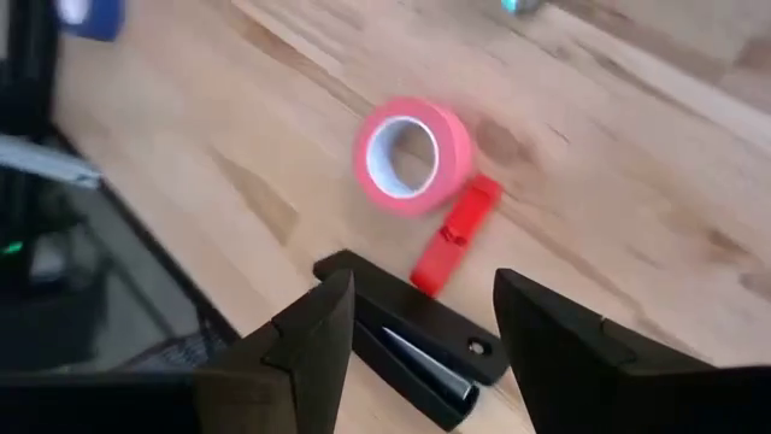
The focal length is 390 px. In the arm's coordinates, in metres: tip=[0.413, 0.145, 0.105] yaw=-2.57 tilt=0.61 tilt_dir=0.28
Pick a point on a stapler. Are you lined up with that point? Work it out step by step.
Stapler: pixel (410, 351)
Spot straight below the gripper: (533, 218)
Error right in the image ≈ -0.052 m
Error up in the image ≈ -0.076 m
Image right, in the arm's axes = (cos(yaw), sin(yaw)) = (cos(-2.57), sin(-2.57)) = (-0.841, -0.541)
Image up, in the arm's axes = (-sin(yaw), cos(yaw)) = (0.541, -0.841)
Move = error right · image right + error up · image up = -0.052 · (-0.841, -0.541) + (-0.076) · (0.541, -0.841) = (0.003, 0.092) m
Goal = tip + move = (0.413, 0.145) + (0.003, 0.092) = (0.416, 0.237) m
Length of the move = √(0.003² + 0.092²) = 0.092 m
Lined up (within 0.02 m)? 0.092 ≥ 0.02, so no
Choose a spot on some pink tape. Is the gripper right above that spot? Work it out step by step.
Pink tape: pixel (412, 154)
Spot straight below the gripper: (533, 218)
Error right in the image ≈ -0.070 m
Error up in the image ≈ 0.030 m
Image right, in the arm's axes = (cos(yaw), sin(yaw)) = (cos(-2.57), sin(-2.57)) = (-0.841, -0.541)
Image up, in the arm's axes = (-sin(yaw), cos(yaw)) = (0.541, -0.841)
Move = error right · image right + error up · image up = -0.070 · (-0.841, -0.541) + 0.030 · (0.541, -0.841) = (0.075, 0.013) m
Goal = tip + move = (0.413, 0.145) + (0.075, 0.013) = (0.488, 0.158) m
Length of the move = √(0.075² + 0.013²) = 0.076 m
Lined up (within 0.02 m)? 0.076 ≥ 0.02, so no
